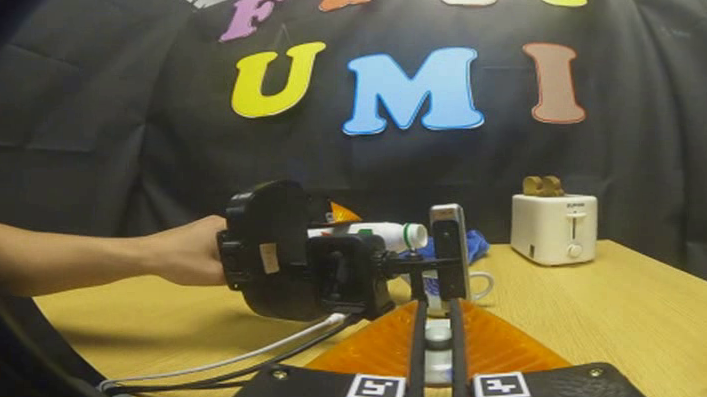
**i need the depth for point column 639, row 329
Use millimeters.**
~167 millimeters.

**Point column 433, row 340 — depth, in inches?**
~4.3 inches.

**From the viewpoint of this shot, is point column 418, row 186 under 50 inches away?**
Yes.

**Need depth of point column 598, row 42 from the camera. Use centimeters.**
~56.3 centimeters.

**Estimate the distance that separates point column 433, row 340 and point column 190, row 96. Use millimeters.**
~1058 millimeters.

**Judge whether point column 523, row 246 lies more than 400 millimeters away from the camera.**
Yes.

